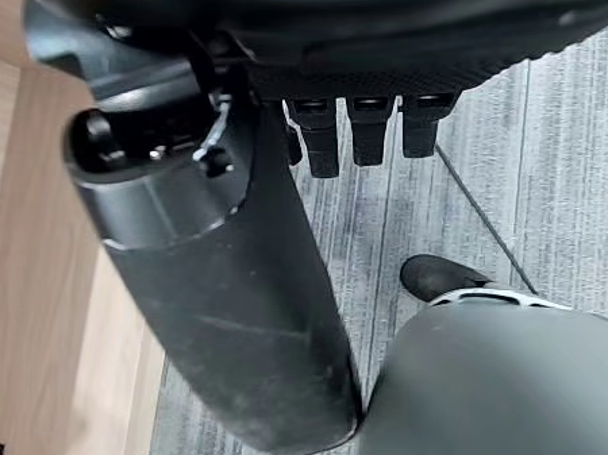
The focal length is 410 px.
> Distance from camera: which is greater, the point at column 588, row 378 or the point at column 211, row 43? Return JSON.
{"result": "point at column 588, row 378"}
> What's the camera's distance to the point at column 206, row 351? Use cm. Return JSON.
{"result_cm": 9.3}
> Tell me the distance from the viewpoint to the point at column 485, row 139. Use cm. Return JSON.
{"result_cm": 60.4}
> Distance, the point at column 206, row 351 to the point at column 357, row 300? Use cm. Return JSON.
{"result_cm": 55.4}
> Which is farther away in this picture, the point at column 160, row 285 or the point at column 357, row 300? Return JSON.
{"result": "point at column 357, row 300"}
